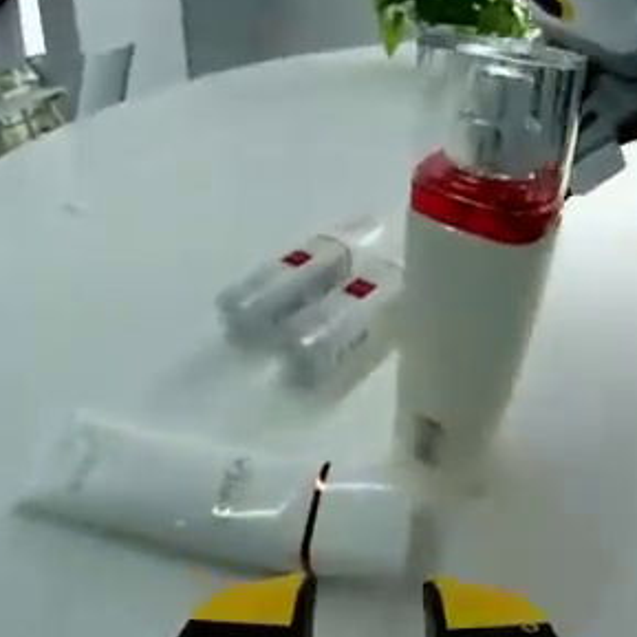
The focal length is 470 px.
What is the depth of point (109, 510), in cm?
17.0
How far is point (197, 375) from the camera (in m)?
0.239
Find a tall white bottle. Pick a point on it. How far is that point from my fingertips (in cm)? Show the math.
Where the fingertips would meet: pixel (352, 552), depth: about 12.4 cm
Tall white bottle: pixel (488, 195), depth: about 10.5 cm
Forward = object depth - fingertip depth = 10.5 - 12.4 = -1.9 cm
Right of the fingertips: about 3.3 cm
Down from the fingertips: about -9.3 cm
Total distance = sqrt(forward^2 + right^2 + down^2) = sqrt((-1.9)^2 + 3.3^2 + (-9.3)^2) = 10.0 cm
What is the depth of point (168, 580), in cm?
16.0
